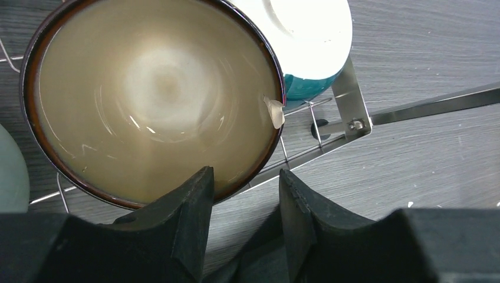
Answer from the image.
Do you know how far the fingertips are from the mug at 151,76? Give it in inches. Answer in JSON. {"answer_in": 2.9}
